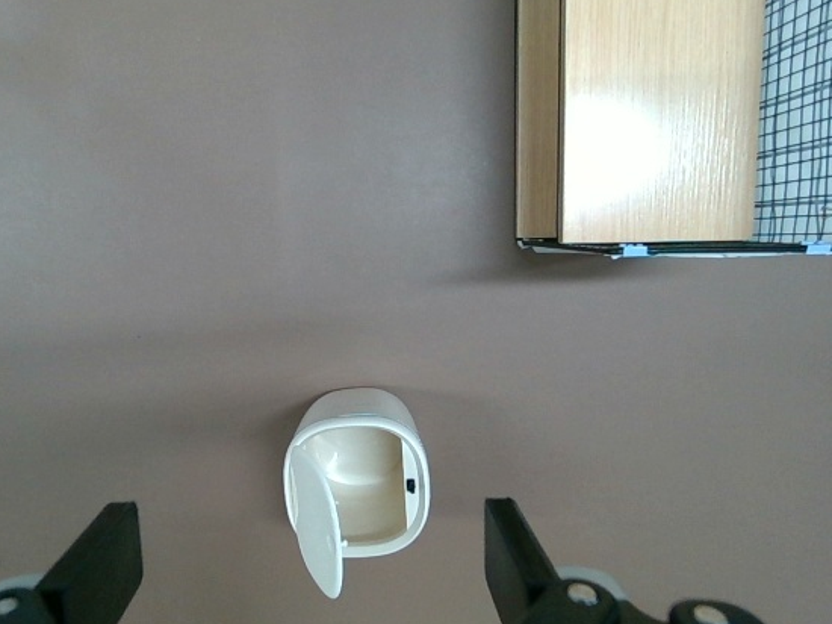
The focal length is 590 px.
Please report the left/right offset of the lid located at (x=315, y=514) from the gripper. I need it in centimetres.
2.7 left
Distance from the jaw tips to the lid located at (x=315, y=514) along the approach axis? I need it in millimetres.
343
